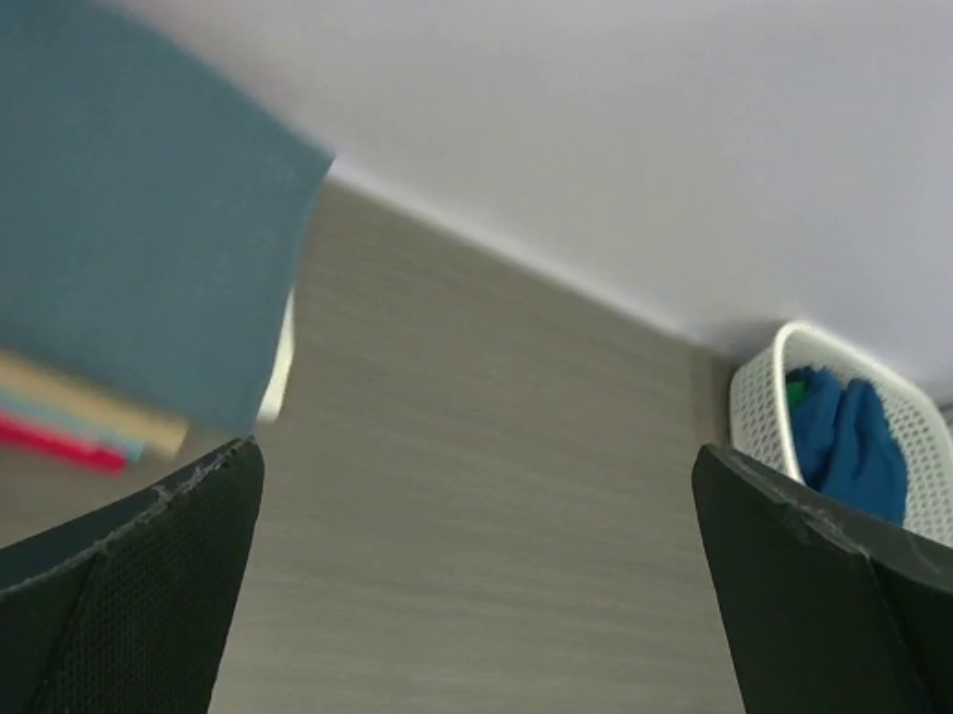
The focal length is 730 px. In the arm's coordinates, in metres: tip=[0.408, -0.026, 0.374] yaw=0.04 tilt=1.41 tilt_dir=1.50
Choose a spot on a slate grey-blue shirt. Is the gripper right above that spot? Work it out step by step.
Slate grey-blue shirt: at (76, 254)
Going straight down, the gripper lands at: (145, 651)
Gap right in the picture: about -0.089 m
Gap up in the picture: about 0.162 m
Picture right, in the arm's axes = (cos(yaw), sin(yaw)) = (cos(0.04), sin(0.04)) = (0.999, 0.040)
Picture up, in the arm's axes = (-sin(yaw), cos(yaw)) = (-0.040, 0.999)
Move = gap right * picture right + gap up * picture up = -0.089 * (0.999, 0.040) + 0.162 * (-0.040, 0.999) = (-0.095, 0.158) m
New position = tip + move = (0.408, -0.026) + (-0.095, 0.158) = (0.313, 0.132) m
Length of the move = sqrt((-0.095)^2 + 0.158^2) = 0.184 m
Lined up (within 0.02 m)? 0.184 >= 0.02, so no
